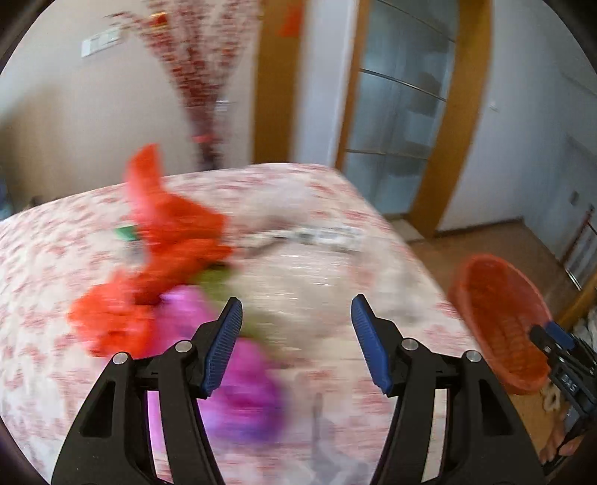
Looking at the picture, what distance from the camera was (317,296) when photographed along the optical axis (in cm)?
19.9

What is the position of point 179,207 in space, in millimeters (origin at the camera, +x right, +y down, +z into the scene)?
(-133, -39, 233)

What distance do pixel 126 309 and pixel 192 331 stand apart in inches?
2.64

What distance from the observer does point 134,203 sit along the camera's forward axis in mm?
213

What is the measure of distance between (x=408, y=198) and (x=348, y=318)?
1.787m

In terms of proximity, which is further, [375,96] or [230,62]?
[375,96]

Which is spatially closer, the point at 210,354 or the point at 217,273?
the point at 210,354

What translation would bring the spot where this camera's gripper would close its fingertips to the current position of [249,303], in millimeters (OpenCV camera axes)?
(-40, 15, 51)

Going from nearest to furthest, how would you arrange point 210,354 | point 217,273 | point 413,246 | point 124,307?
point 210,354
point 124,307
point 217,273
point 413,246

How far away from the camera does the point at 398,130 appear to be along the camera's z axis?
4.212 feet

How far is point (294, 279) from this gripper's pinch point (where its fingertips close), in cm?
7.7

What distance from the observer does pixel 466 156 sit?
117.4cm

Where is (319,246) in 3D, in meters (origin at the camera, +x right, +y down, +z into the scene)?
(0.026, 0.004, 0.280)

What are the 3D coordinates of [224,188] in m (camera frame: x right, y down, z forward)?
(-0.133, -0.097, 0.394)

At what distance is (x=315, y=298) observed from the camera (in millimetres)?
196

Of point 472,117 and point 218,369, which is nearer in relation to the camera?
point 218,369

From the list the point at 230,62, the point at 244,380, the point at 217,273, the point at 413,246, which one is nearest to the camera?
the point at 244,380

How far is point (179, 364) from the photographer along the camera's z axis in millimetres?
62

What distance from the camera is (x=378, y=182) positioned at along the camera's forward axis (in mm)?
1530

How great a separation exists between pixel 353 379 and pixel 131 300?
0.200 metres

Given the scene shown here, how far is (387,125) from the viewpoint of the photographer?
1245 mm

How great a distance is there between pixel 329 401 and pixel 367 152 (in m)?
1.446

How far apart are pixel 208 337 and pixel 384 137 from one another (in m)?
1.532

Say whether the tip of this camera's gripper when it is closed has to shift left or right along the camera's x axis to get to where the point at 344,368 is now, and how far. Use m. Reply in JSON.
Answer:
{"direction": "right", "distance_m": 0.041}

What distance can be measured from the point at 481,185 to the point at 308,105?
5.522 feet

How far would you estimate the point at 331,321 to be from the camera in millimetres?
215

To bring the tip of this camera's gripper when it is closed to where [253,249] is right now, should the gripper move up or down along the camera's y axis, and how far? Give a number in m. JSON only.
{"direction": "up", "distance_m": 0.027}
